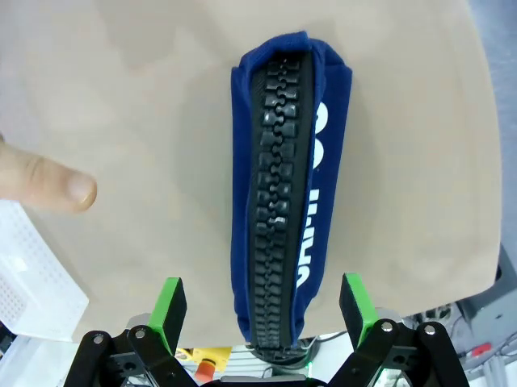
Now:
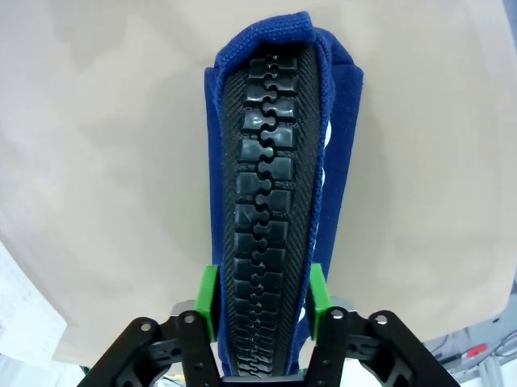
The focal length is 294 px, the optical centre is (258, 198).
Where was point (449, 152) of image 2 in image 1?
[426, 133]
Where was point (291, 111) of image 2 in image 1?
[296, 93]
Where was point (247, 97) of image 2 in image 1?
[269, 85]
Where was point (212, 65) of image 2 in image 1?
[237, 65]
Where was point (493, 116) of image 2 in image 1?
[463, 103]
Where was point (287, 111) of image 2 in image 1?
[294, 93]
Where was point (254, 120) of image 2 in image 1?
[274, 98]
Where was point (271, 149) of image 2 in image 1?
[284, 116]
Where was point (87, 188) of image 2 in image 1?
[125, 166]
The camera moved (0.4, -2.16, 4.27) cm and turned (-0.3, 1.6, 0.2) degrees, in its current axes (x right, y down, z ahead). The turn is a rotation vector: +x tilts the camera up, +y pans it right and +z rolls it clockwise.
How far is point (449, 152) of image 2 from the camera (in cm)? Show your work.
In image 1: (426, 133)
Lens distortion: too large to triangulate
Depth ≈ 14.8 cm
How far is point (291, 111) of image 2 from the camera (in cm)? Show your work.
In image 1: (296, 93)
Lens distortion: too large to triangulate
Depth ≈ 7.0 cm
